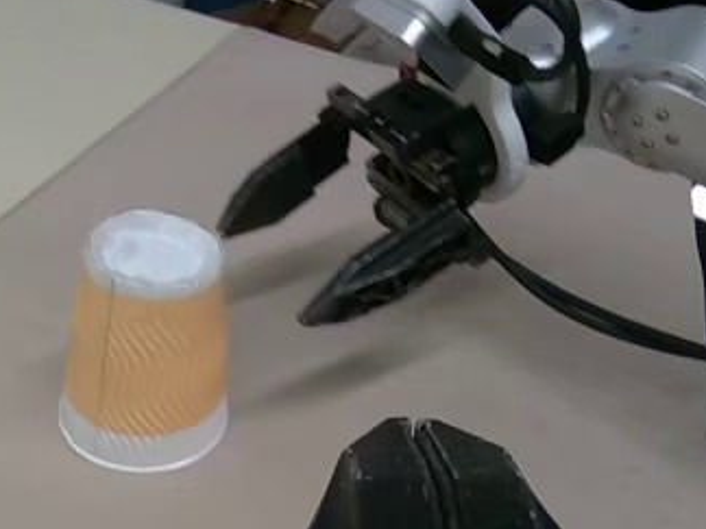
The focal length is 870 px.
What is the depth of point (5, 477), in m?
0.333
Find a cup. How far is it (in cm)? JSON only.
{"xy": [142, 408], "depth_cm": 33.1}
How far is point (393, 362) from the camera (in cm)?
42.6
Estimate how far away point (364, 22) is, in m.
0.329
